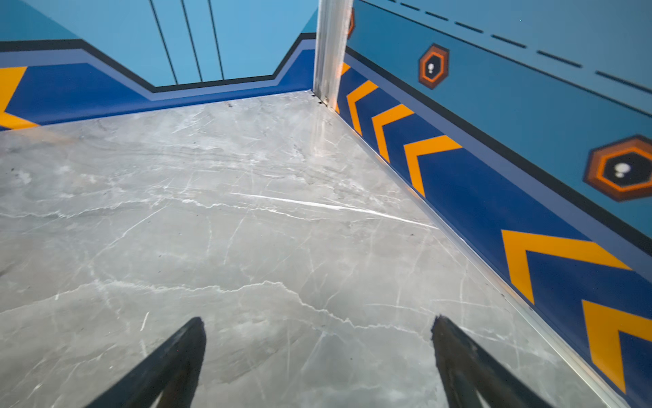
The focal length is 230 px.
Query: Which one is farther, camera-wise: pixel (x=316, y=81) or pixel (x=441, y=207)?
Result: Pixel (x=316, y=81)
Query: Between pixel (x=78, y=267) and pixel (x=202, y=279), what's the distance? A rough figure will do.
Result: Around 100 millimetres
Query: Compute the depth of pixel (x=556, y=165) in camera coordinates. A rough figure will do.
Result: Around 208 millimetres
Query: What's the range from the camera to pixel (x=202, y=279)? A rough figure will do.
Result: Around 191 millimetres
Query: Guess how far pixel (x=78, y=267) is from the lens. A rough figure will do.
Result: Around 186 millimetres
